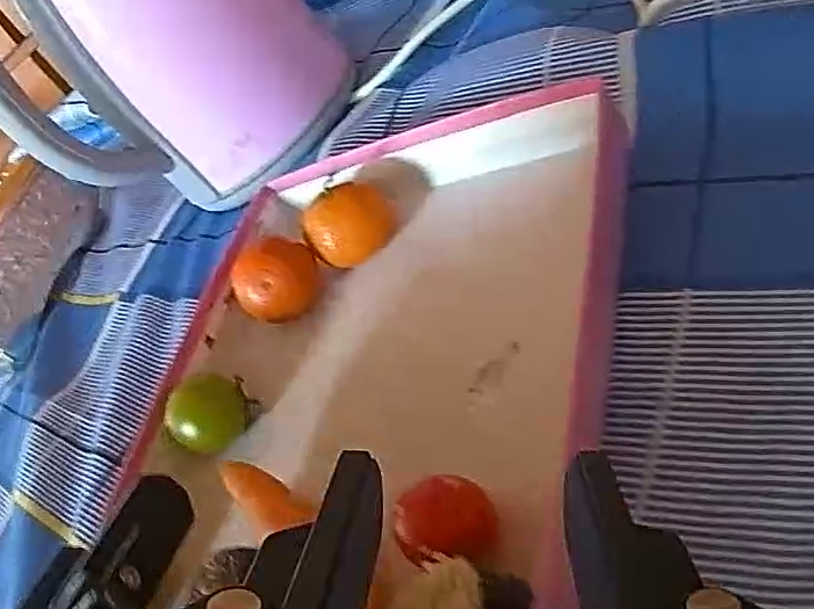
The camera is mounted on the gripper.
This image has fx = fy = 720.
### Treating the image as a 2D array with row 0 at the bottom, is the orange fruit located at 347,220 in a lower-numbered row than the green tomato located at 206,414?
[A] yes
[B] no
B

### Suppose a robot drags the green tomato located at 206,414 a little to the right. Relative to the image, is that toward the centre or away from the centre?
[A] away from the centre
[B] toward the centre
B

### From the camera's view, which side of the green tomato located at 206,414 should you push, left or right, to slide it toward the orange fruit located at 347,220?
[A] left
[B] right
A

